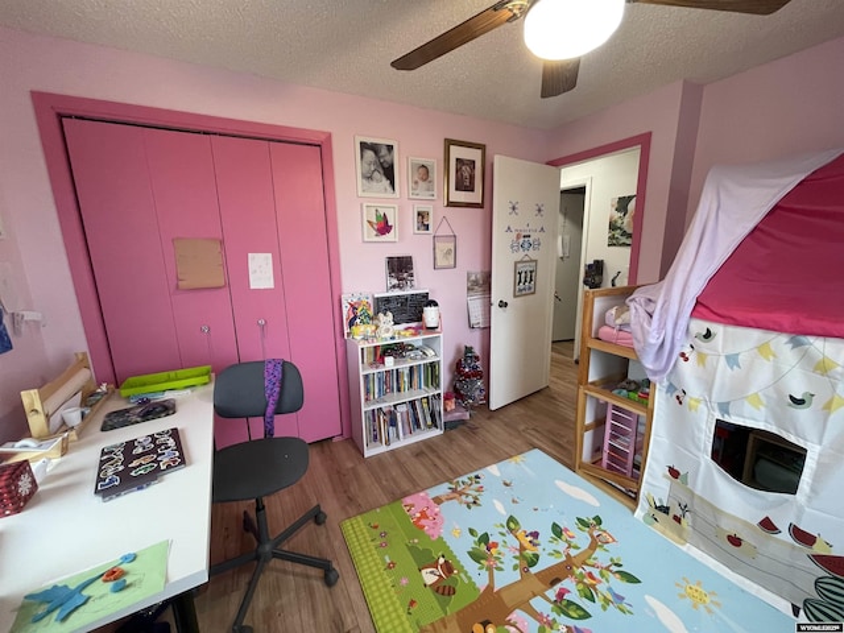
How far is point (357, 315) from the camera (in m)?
2.361
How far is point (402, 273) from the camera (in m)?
2.518
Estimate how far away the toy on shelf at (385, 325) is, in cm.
236.3
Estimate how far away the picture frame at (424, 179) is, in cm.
248.0
